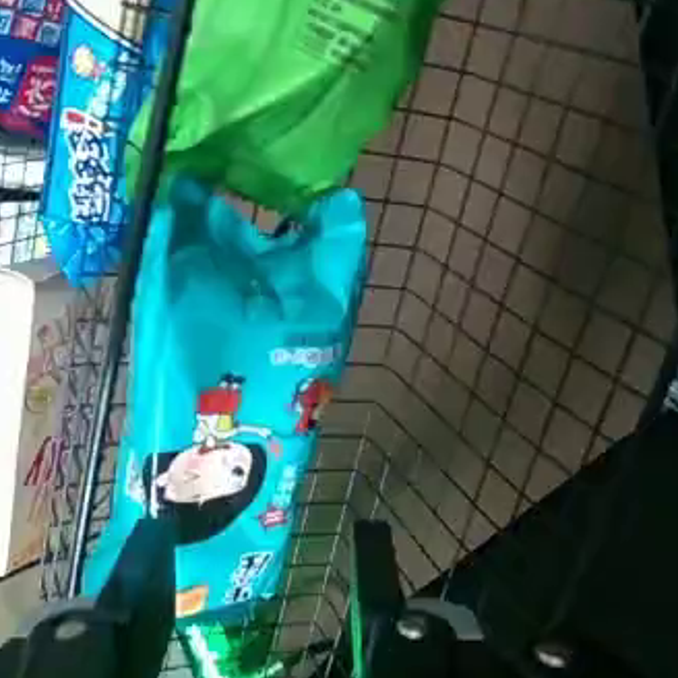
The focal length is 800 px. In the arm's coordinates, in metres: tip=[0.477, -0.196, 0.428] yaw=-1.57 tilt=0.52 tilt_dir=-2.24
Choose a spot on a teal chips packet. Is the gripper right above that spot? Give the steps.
Teal chips packet: pixel (218, 393)
Spot straight below the gripper: (211, 454)
Gap right in the image ≈ 0.002 m
Gap up in the image ≈ 0.016 m
Image right, in the arm's axes = (cos(yaw), sin(yaw)) = (cos(-1.57), sin(-1.57)) = (0.001, -1.000)
Image up, in the arm's axes = (-sin(yaw), cos(yaw)) = (1.000, 0.001)
Move = gap right × image right + gap up × image up = 0.002 × (0.001, -1.000) + 0.016 × (1.000, 0.001) = (0.016, -0.002) m
Target = tip + move = (0.477, -0.196) + (0.016, -0.002) = (0.493, -0.198) m
Length of the move = √(0.016² + (-0.002)²) = 0.016 m
Lined up (within 0.02 m)? 0.016 < 0.02, so yes
